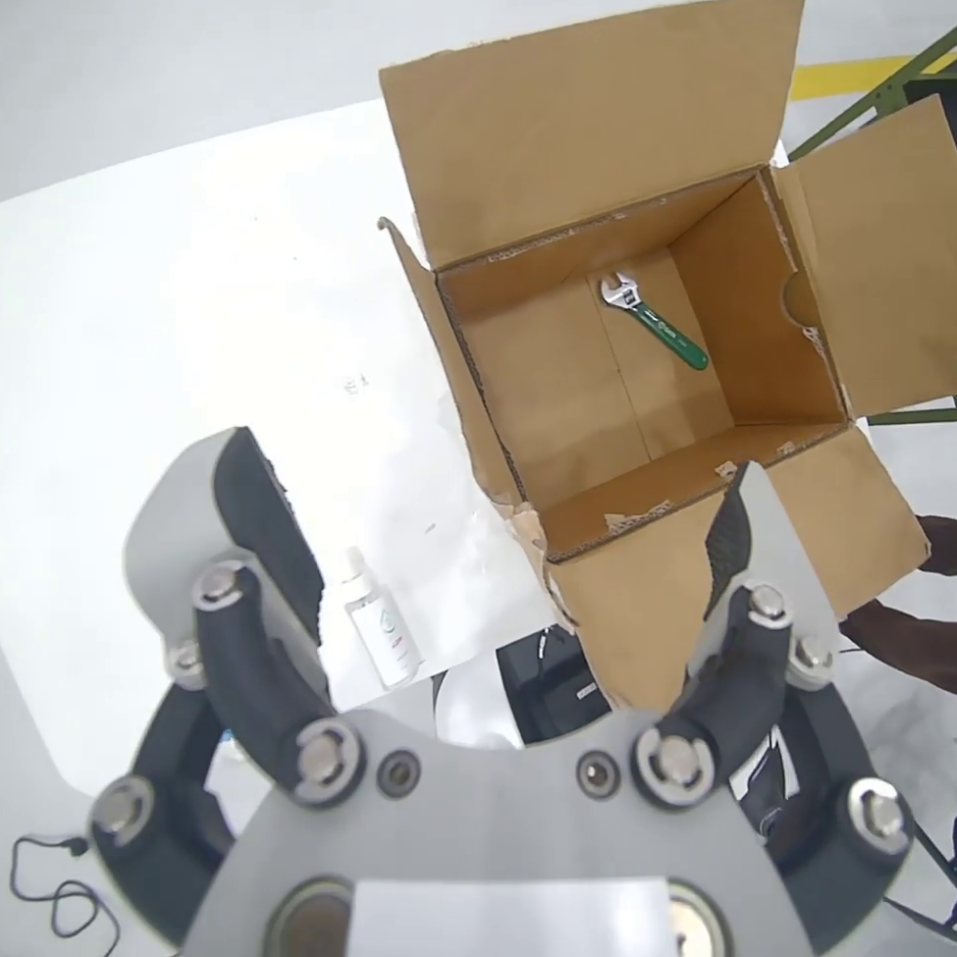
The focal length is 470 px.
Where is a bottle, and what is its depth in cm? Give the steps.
Location: (378, 618)
Opposite edges: (354, 628), (396, 606)
Size in the image = sqrt((396 - 354)**2 + (628 - 606)**2) = 47 px
Physical size ~ 4.5 cm
Depth = focal length * physical size / size in the image = 470 * 4.5 / 47 = 45.0 cm
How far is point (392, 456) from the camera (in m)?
0.491
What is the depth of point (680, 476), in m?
0.438
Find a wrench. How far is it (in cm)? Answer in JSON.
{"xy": [652, 319], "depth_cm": 52.1}
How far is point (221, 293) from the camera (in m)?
0.458
